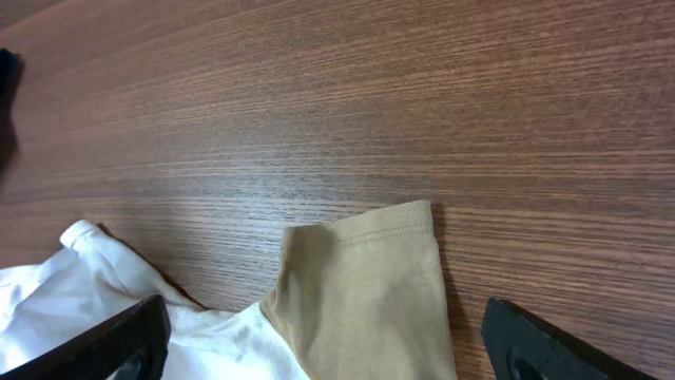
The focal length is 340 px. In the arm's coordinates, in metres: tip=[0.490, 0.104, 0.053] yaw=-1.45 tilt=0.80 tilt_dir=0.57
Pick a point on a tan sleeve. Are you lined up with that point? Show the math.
Tan sleeve: pixel (354, 309)
Where the gripper would land if it went straight down: (391, 304)
Error right in the picture ≈ -0.017 m
Error up in the picture ≈ -0.003 m
Picture right, in the arm's axes = (cos(yaw), sin(yaw)) = (cos(-1.45), sin(-1.45)) = (0.121, -0.993)
Picture up, in the arm's axes = (-sin(yaw), cos(yaw)) = (0.993, 0.121)
Move = error right * picture right + error up * picture up = -0.017 * (0.121, -0.993) + (-0.003) * (0.993, 0.121) = (-0.005, 0.017) m
Target = tip + move = (0.490, 0.104) + (-0.005, 0.017) = (0.485, 0.121) m
Length of the move = sqrt((-0.005)^2 + 0.017^2) = 0.018 m
Lined up (within 0.02 m)? 0.018 < 0.02, so yes
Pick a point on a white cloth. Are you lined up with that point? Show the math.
White cloth: pixel (61, 295)
Where the gripper would land if it went straight down: (391, 304)
Error right in the picture ≈ -0.232 m
Error up in the picture ≈ 0.000 m
Picture right, in the arm's axes = (cos(yaw), sin(yaw)) = (cos(-1.45), sin(-1.45)) = (0.121, -0.993)
Picture up, in the arm's axes = (-sin(yaw), cos(yaw)) = (0.993, 0.121)
Move = error right * picture right + error up * picture up = -0.232 * (0.121, -0.993) + 0.000 * (0.993, 0.121) = (-0.028, 0.230) m
Target = tip + move = (0.490, 0.104) + (-0.028, 0.230) = (0.462, 0.334) m
Length of the move = sqrt((-0.028)^2 + 0.230^2) = 0.232 m
Lined up (within 0.02 m)? 0.232 >= 0.02, so no
